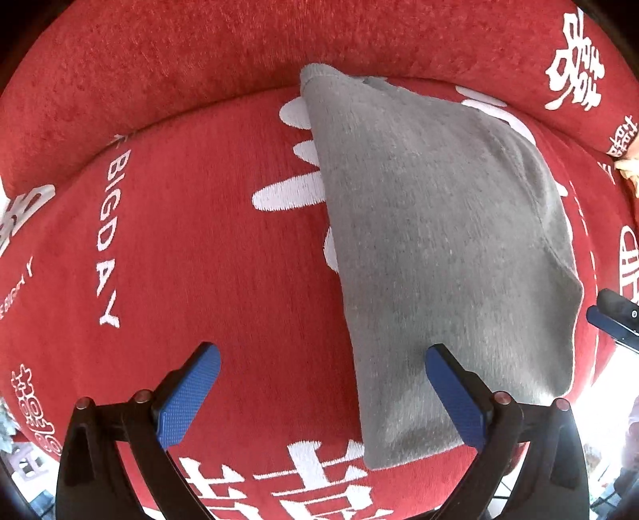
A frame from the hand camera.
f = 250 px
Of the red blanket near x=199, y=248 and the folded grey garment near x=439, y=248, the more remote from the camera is the red blanket.
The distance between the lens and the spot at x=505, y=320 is 12.3 centimetres.
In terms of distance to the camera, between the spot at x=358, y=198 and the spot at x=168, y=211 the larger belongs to the spot at x=168, y=211.
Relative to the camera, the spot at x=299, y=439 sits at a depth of 15.8 centimetres.
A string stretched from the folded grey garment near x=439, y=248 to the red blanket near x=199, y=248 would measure 16.8 centimetres.
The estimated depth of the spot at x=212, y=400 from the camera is 16.0 centimetres.
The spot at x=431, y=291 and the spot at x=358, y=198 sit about 6.5 centimetres from each other.
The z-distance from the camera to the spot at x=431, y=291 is 12.3 centimetres.
